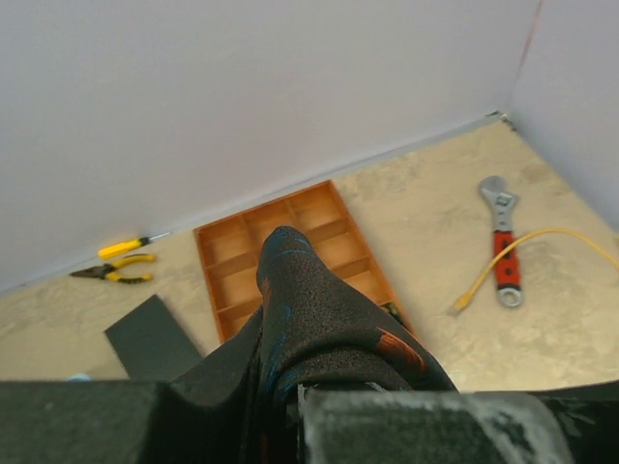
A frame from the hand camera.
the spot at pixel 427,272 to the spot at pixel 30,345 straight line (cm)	67.1
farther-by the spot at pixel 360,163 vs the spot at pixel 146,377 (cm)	22.1
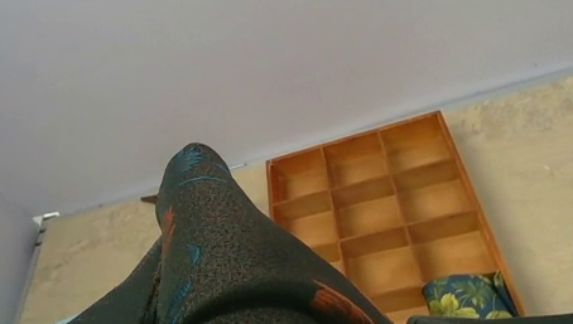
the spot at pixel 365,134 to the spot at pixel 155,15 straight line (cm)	34.2
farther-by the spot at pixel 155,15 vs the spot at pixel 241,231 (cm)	64.0
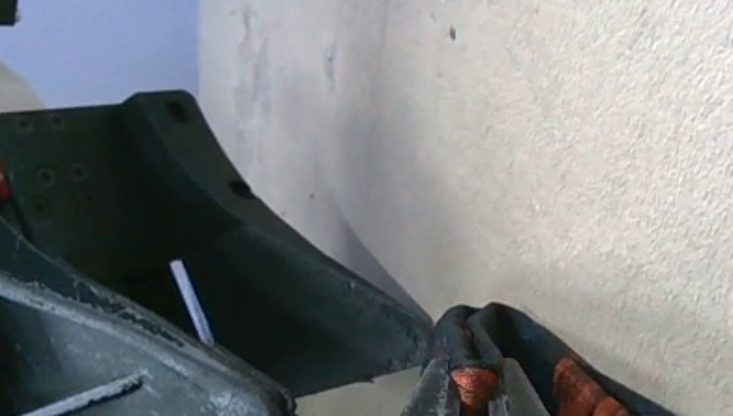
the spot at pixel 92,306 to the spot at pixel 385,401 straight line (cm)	9.9
